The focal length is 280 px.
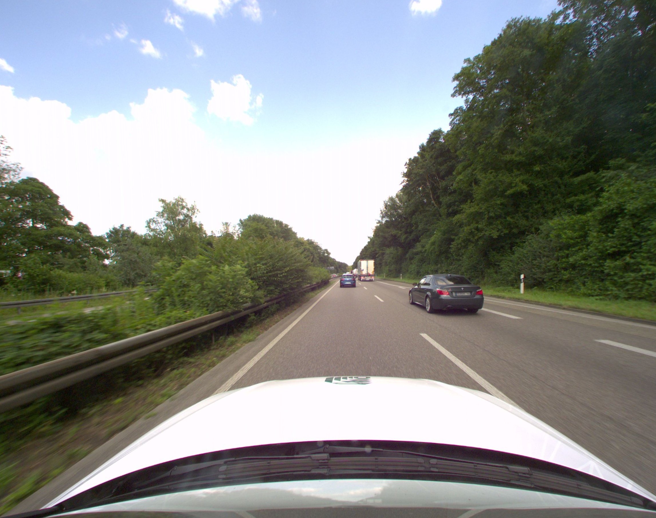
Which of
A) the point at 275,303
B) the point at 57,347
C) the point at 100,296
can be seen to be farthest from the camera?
the point at 275,303

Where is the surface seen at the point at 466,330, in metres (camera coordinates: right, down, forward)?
(3.56, 1.82, 6.81)

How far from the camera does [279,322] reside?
9.09 m

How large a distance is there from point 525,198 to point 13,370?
25.0 m

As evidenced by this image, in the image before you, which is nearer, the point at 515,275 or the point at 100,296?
the point at 100,296

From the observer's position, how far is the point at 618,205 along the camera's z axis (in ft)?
34.9

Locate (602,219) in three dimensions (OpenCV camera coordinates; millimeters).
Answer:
(12170, -1707, 11671)

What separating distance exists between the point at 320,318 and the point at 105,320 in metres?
6.48

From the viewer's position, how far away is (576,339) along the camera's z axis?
5670 millimetres

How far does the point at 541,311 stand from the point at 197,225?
126 feet

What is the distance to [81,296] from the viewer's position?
20.7 m

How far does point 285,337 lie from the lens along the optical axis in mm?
6664

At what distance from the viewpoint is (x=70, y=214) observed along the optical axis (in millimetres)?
37539

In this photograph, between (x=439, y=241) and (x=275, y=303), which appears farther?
(x=439, y=241)

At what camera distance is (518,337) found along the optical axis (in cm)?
603

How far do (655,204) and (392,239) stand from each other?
149ft

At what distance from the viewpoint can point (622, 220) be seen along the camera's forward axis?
1063 cm

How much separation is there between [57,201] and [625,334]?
48.0 m

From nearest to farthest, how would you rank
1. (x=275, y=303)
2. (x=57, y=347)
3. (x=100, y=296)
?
1. (x=57, y=347)
2. (x=100, y=296)
3. (x=275, y=303)

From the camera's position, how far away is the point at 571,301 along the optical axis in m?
10.8

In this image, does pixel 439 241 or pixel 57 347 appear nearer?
pixel 57 347

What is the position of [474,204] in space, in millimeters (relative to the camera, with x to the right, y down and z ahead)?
(11268, -4109, 20834)

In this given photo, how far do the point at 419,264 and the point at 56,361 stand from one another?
44.2m
